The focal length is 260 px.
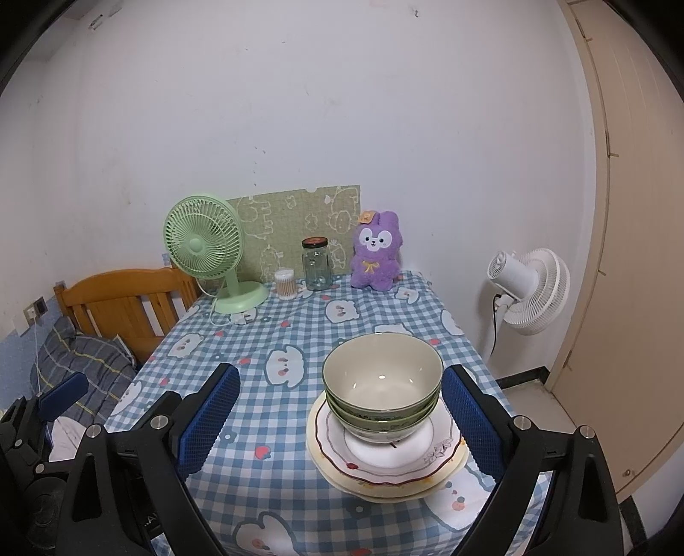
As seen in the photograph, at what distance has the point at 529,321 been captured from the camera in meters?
0.633

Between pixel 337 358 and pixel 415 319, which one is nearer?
pixel 337 358

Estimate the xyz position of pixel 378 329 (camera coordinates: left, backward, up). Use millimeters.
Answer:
(-81, -555, -76)

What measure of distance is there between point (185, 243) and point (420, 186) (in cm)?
67.0

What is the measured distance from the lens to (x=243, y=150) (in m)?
0.653

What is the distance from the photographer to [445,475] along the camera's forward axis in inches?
8.42

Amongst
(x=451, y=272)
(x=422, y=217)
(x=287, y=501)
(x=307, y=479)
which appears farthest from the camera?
(x=451, y=272)

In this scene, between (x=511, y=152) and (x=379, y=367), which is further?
(x=511, y=152)

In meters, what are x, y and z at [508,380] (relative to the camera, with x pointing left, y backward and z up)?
(-0.911, -1.161, -0.466)

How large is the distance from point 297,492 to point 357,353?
0.634ft

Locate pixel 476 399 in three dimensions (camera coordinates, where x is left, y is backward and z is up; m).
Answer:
(-0.053, -0.086, -0.041)

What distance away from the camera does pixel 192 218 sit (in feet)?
1.687

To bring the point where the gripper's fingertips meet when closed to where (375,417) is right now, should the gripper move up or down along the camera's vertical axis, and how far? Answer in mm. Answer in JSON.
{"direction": "down", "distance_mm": 76}

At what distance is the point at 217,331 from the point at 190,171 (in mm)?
508

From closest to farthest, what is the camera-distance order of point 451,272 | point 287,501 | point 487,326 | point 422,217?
point 287,501
point 422,217
point 451,272
point 487,326

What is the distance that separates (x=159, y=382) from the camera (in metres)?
0.426

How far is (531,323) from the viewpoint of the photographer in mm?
623

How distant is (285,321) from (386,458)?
1.349ft

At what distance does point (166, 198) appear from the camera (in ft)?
2.254

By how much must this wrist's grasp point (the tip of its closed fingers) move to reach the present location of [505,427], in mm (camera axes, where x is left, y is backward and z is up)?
(-54, 62, -9)

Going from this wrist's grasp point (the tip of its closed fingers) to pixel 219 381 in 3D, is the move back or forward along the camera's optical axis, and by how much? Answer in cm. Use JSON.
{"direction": "back", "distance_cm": 3.4}

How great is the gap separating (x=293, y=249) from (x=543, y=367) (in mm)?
1473

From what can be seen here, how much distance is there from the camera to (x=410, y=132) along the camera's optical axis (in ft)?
2.141

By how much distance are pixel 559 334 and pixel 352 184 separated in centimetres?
125.7

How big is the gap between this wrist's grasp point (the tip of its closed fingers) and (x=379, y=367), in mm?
189

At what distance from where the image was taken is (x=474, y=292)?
892 mm
